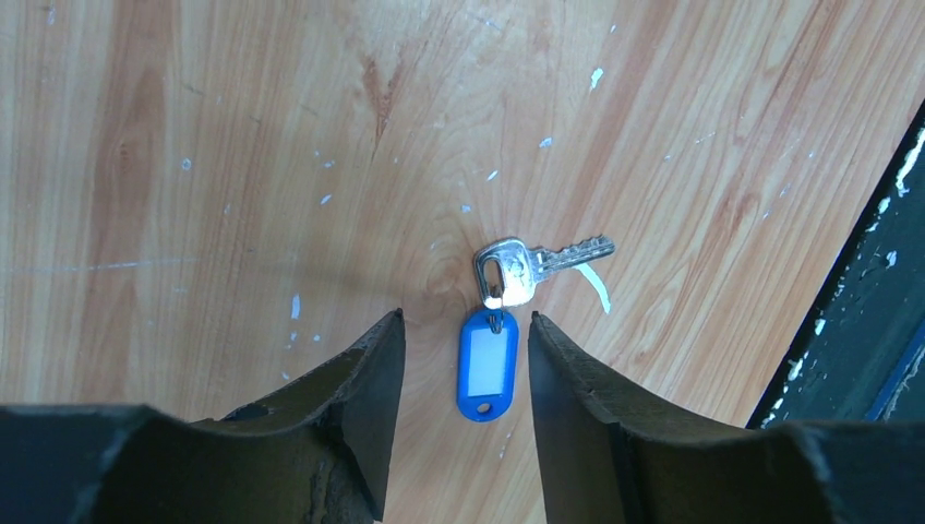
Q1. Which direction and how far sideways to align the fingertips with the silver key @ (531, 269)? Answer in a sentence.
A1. The left/right gap between the gripper fingers and the silver key @ (531, 269) measures 2.3 centimeters to the right.

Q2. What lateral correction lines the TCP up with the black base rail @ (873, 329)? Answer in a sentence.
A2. The left/right gap between the gripper fingers and the black base rail @ (873, 329) measures 19.3 centimeters to the right.

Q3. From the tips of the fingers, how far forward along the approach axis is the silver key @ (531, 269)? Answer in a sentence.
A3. Along the tool axis, the silver key @ (531, 269) sits beyond the tool tip by 2.6 centimeters.

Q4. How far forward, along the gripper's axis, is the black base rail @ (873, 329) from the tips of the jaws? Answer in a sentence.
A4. In the pointing direction, the distance still to close between the jaws and the black base rail @ (873, 329) is 3.7 centimeters.

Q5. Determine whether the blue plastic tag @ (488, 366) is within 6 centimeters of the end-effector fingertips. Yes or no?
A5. yes

